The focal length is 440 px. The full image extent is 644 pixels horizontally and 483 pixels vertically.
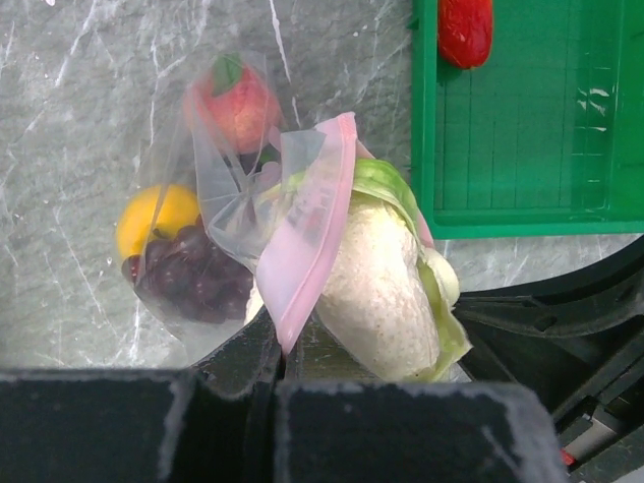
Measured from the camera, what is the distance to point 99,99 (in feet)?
1.207

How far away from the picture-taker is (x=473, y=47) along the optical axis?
37.6 cm

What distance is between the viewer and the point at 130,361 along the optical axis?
398mm

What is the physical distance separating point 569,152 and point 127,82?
16.82 inches

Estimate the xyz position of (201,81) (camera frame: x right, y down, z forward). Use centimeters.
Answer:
(-10.3, -13.6, 37.3)

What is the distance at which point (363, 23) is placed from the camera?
400 millimetres

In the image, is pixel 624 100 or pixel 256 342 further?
pixel 624 100

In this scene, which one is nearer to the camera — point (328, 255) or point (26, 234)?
point (328, 255)

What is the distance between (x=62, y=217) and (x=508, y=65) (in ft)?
1.425

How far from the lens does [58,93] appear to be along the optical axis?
0.362m

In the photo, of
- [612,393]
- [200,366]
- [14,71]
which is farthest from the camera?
[14,71]

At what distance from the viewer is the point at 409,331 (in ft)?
0.491

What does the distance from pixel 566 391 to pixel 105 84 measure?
15.44 inches

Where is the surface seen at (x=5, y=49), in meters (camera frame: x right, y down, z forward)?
(-0.260, -0.158, 0.351)

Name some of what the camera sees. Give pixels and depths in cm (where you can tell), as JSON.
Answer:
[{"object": "green tray", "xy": [543, 223], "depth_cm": 39.8}, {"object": "zip-top bag", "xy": [218, 200]}, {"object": "cauliflower", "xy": [381, 287], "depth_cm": 15.0}]

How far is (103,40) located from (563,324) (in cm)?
39.4

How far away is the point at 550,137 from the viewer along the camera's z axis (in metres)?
0.444

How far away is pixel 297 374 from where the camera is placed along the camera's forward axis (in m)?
0.078
